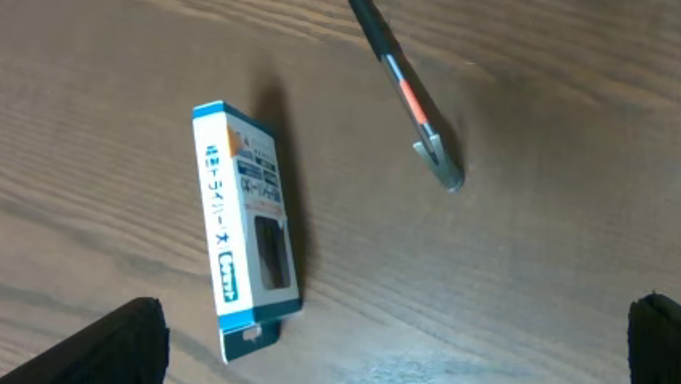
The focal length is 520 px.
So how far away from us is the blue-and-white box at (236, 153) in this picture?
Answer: Depth: 0.315 m.
